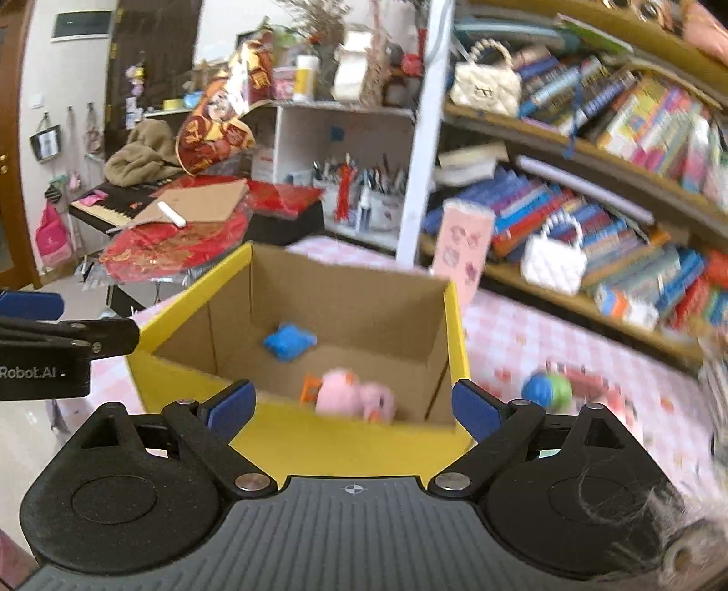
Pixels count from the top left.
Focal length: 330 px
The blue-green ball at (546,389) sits 31.0cm from the camera.
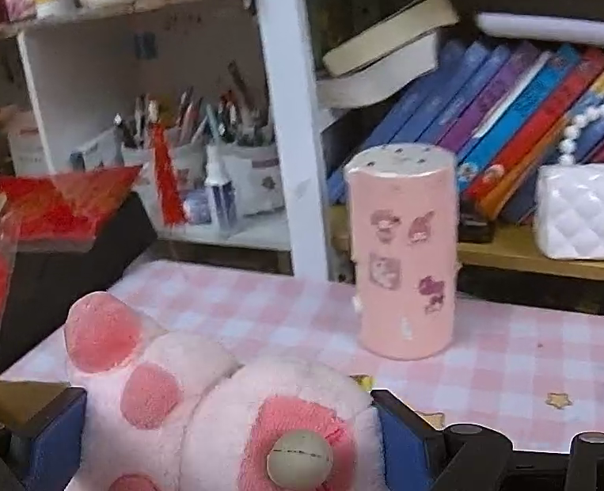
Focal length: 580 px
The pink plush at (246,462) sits 11.2cm from the camera.
